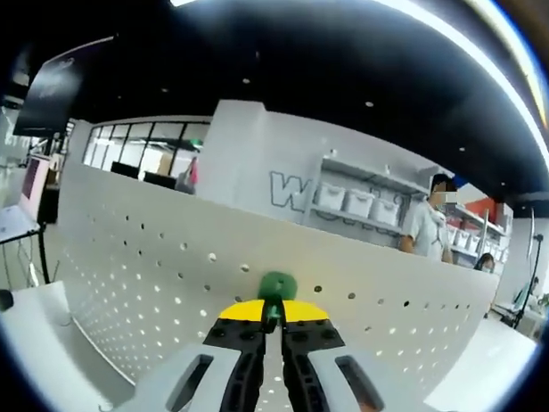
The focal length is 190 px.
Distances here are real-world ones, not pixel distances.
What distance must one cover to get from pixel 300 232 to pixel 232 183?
248.5 centimetres

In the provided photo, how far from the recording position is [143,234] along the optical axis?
13.9 centimetres

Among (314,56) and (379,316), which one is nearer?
(379,316)

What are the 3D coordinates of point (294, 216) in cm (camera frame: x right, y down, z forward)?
(27.1, 13.8, 254.4)

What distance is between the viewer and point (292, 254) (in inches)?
4.75

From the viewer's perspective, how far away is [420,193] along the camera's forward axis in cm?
196.0

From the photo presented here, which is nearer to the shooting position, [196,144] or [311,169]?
[311,169]

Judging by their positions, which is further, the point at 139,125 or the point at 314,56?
the point at 139,125

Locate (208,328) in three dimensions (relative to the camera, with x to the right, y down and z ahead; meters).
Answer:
(-0.055, 0.102, 0.127)

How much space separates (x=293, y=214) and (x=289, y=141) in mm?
1053

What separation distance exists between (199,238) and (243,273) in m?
0.041

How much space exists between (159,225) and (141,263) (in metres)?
0.047

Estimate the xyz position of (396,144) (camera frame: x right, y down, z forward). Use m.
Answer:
(1.943, -1.007, 2.454)

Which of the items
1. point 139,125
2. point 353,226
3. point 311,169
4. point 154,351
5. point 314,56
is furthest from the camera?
point 139,125

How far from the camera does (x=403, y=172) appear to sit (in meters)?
2.347

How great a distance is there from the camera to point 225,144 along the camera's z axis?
2540mm

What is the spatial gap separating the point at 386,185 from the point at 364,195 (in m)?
0.643

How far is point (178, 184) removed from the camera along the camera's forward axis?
239.9 centimetres

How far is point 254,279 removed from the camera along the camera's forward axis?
124 mm

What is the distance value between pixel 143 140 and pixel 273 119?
3.138 metres

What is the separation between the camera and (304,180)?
256.0 cm

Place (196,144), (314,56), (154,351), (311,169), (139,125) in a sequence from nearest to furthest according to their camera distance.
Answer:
(154,351) → (314,56) → (311,169) → (196,144) → (139,125)

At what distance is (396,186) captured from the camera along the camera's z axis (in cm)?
212.6
